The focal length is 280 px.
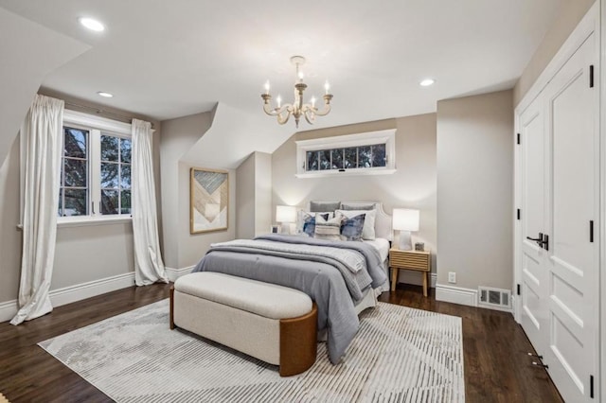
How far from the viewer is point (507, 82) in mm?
2971

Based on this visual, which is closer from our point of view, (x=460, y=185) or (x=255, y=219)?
(x=460, y=185)

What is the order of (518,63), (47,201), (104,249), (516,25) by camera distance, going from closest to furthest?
1. (516,25)
2. (518,63)
3. (47,201)
4. (104,249)

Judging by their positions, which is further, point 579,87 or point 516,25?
point 516,25

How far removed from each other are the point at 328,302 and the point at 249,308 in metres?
0.61

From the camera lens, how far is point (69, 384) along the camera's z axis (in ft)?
6.28

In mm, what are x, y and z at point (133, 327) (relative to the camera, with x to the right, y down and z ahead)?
(-1630, 1219, 2732)

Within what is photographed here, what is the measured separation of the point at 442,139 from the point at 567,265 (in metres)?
2.12

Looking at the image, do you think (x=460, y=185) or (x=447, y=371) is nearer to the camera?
(x=447, y=371)

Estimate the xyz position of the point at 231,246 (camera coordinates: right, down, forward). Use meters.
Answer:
(-0.78, 0.49, 3.08)

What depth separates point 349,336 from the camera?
2178mm

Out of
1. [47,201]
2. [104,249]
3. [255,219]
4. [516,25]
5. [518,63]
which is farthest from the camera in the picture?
[255,219]

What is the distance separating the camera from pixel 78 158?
11.7ft

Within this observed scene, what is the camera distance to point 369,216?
409 centimetres

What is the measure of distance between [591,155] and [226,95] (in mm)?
3271

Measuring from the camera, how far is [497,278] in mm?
3178

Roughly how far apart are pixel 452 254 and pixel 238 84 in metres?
3.17

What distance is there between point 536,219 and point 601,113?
1204 mm

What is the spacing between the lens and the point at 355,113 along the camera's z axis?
405 cm

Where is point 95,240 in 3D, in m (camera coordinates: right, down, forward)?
(-2.69, 0.51, 3.67)

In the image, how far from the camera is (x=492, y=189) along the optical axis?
10.4 feet

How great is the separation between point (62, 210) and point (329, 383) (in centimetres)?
362

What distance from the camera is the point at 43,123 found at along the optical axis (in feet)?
10.1
